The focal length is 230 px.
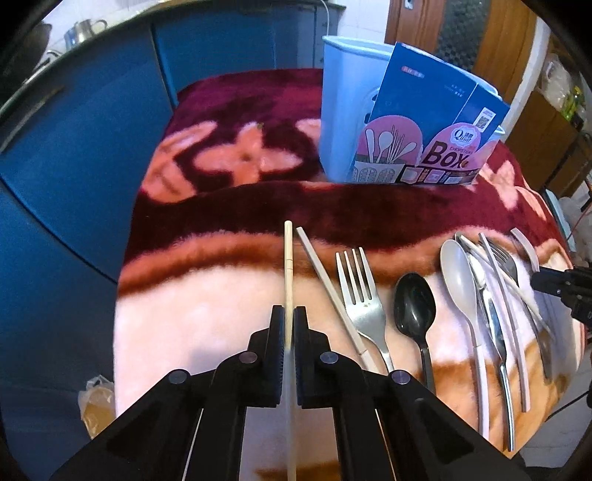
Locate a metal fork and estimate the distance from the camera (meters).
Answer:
[360,296], 0.132 meters

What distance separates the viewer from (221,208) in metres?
0.17

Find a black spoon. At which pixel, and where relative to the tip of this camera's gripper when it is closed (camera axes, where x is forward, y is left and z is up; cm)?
[414,307], offset (-1.1, -7.4, 0.3)

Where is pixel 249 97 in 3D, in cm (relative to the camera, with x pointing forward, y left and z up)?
(25.7, 5.7, 21.4)

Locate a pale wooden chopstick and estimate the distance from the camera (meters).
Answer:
(288, 266), 0.139 meters

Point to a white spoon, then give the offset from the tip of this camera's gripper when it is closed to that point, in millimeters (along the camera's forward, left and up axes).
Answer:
[461,281], offset (-3, -120, 15)

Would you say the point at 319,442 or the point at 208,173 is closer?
the point at 319,442

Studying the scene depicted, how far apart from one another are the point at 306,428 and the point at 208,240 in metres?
0.14

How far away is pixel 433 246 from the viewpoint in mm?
148

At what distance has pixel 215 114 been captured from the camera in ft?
0.77

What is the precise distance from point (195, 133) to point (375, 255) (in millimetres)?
223

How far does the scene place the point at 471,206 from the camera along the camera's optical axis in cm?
17.1

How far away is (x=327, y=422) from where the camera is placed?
0.327ft

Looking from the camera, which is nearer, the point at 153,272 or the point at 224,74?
the point at 153,272

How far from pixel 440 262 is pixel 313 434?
0.449 ft

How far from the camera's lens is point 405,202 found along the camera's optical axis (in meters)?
0.17

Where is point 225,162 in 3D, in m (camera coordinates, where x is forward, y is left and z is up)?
(0.200, 0.063, 0.086)

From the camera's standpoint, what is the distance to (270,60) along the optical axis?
0.59 m

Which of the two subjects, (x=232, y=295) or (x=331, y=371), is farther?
(x=232, y=295)

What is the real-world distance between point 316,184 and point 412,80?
0.11 meters

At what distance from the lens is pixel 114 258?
42.5 centimetres
